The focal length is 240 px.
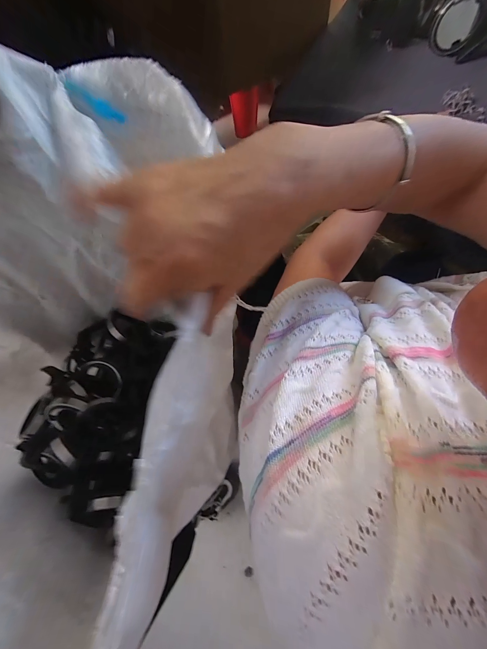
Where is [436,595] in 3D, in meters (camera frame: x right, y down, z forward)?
(0.057, 0.079, 0.077)

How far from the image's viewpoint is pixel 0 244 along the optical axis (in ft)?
0.722

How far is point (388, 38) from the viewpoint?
0.440 metres

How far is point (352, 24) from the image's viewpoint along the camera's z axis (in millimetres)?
431

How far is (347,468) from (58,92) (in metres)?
0.262

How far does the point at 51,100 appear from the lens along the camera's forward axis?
0.146 meters

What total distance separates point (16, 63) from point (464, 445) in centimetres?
30.7

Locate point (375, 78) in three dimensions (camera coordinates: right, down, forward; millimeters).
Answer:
(278, -519, 487)

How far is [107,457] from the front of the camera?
15.19 inches

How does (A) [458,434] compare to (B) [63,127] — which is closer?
(A) [458,434]

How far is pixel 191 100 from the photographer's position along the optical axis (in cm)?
17.7

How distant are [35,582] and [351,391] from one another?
27.0 cm

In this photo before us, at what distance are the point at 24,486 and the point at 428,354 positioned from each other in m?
0.525

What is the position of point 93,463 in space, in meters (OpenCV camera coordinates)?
(-0.229, 0.210, 0.380)

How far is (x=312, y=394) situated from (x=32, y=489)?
1.562 ft

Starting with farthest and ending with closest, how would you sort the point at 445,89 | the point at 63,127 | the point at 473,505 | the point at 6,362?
the point at 445,89
the point at 6,362
the point at 63,127
the point at 473,505

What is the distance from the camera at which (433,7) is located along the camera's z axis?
0.402 m

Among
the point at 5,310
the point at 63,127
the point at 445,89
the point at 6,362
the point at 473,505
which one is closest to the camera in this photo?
the point at 473,505

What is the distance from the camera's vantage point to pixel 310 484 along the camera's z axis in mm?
96

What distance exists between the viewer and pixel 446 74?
454 mm

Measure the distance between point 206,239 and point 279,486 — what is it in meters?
0.109

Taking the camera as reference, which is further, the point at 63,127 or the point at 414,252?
the point at 414,252

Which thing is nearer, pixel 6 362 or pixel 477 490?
pixel 477 490
